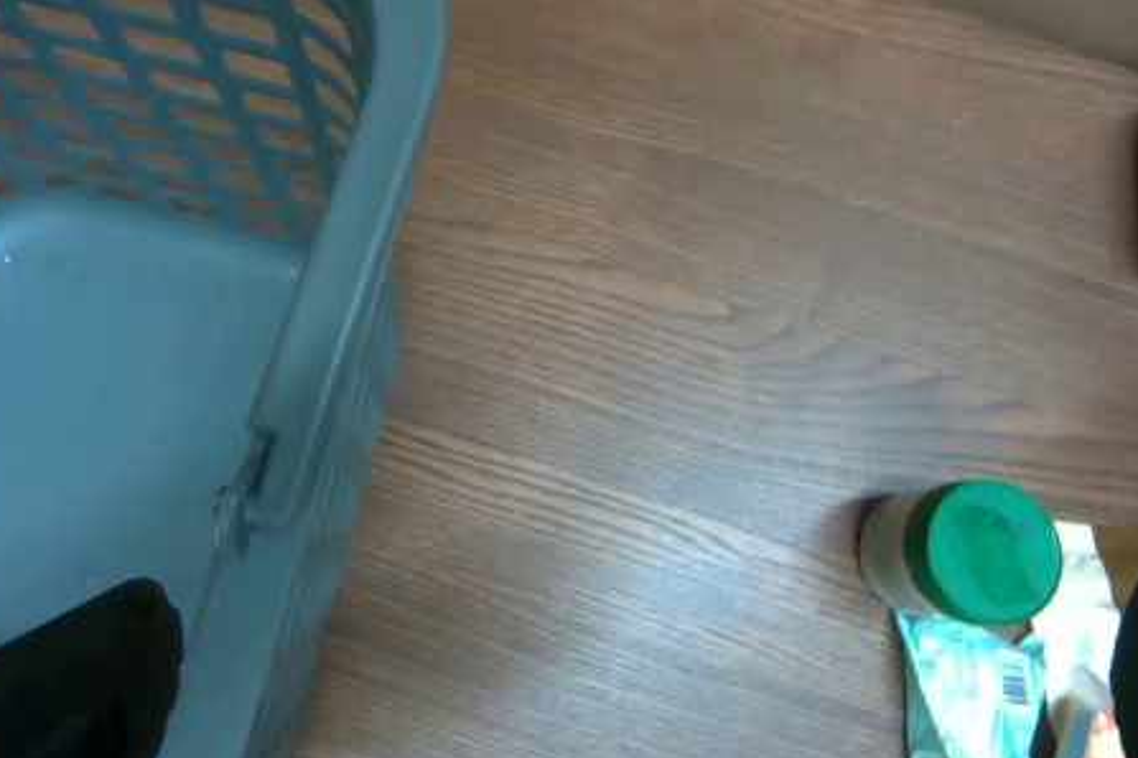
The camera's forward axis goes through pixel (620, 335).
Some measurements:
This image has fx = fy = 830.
Q1. Find the jar in the camera frame (x forward, y left, z up) and report its coordinates in millimeters.
A1. (376, -155, -94)

